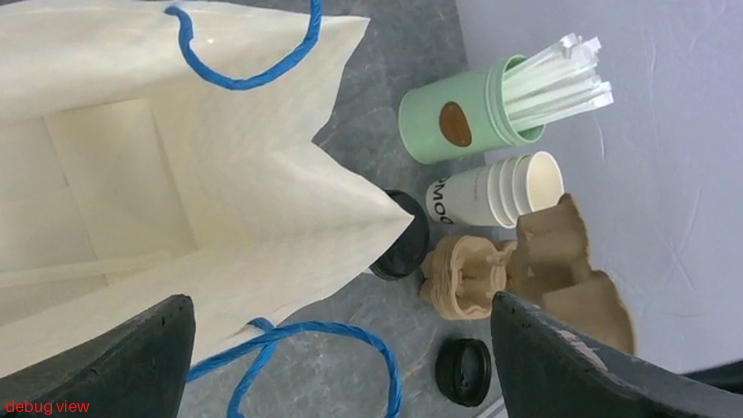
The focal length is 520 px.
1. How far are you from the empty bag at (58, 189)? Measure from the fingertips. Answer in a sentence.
The gap is 13.9 inches.
